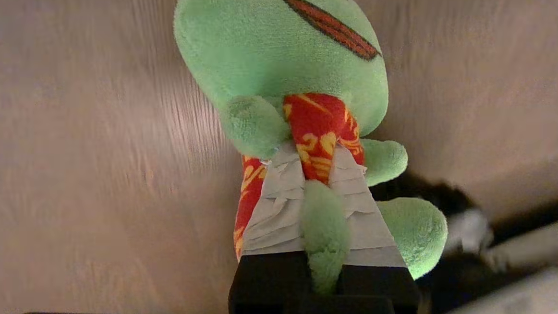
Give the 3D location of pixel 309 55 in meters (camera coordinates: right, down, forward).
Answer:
(0.013, -0.042, 0.129)

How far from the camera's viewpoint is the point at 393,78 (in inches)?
23.77

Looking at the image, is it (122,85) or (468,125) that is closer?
(122,85)

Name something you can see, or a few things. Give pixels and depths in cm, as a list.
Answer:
- frog [270, 48]: 12.5 cm

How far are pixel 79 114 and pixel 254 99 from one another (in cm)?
37.2

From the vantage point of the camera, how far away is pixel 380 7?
501 mm

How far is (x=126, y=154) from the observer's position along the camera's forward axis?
18.23 inches

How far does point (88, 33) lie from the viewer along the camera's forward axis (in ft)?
1.17

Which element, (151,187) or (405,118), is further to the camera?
(405,118)

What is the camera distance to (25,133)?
386 millimetres

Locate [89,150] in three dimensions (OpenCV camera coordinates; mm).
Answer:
(-266, -10, 435)

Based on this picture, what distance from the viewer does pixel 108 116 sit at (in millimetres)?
420

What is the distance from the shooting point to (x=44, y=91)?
0.37 metres

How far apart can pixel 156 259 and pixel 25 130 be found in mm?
330

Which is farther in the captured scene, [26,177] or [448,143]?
[448,143]

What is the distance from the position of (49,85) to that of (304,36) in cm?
37.1

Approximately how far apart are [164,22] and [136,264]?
45.0 centimetres

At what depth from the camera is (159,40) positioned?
1.289ft
